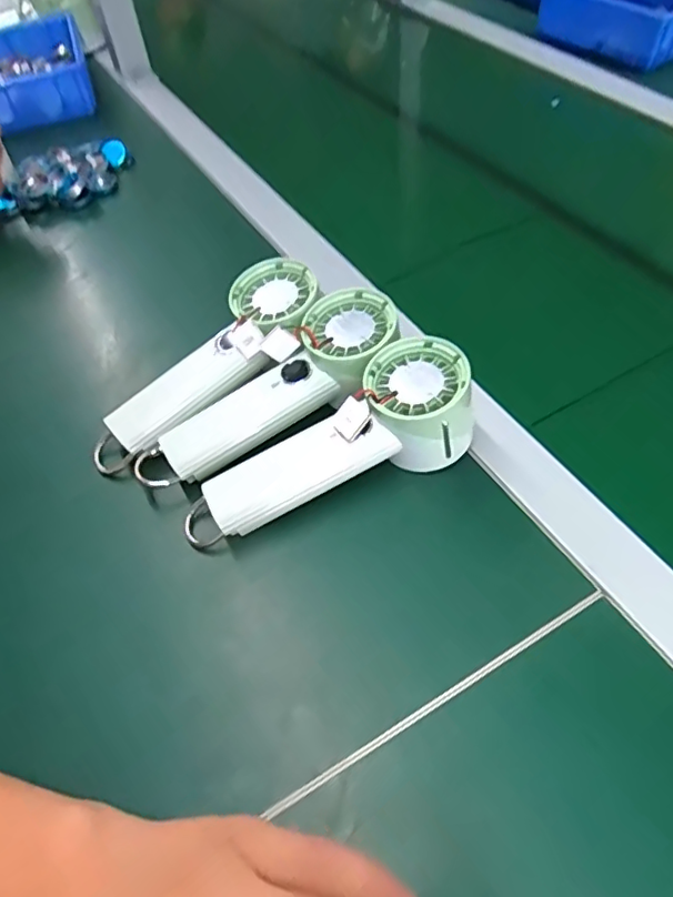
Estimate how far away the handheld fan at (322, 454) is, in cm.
38.5
